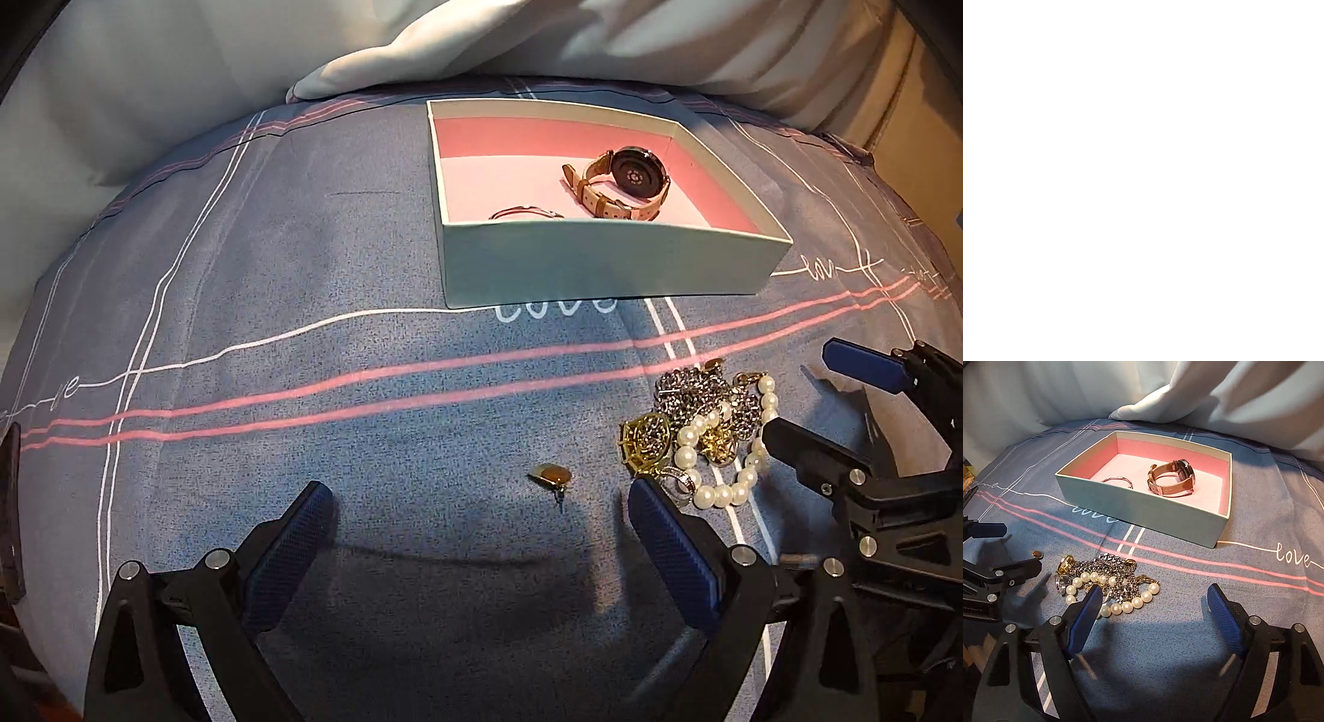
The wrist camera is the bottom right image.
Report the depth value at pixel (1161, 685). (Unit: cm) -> About 9 cm.
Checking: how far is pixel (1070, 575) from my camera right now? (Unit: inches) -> About 6 in.
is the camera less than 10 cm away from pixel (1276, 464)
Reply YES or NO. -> NO.
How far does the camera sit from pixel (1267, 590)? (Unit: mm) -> About 129 mm.
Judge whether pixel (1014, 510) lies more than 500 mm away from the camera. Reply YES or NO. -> NO.
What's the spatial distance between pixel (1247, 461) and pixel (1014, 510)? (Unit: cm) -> About 44 cm.
